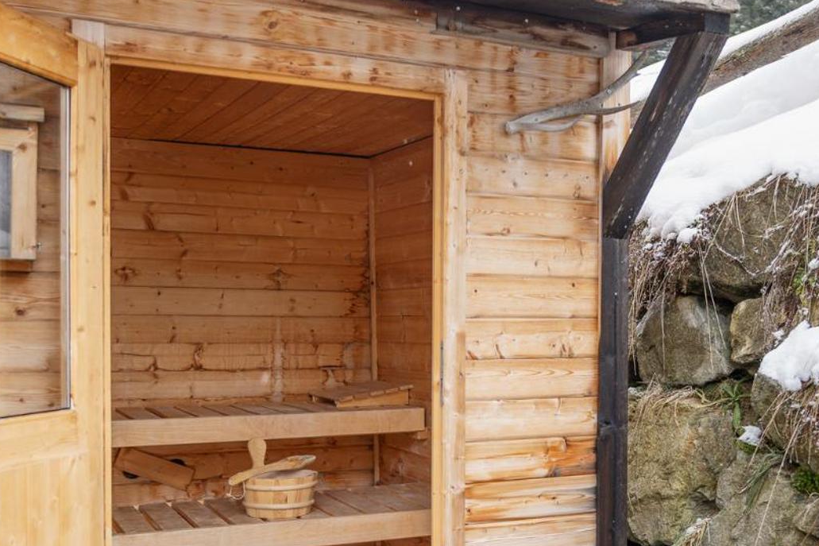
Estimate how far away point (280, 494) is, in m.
3.920
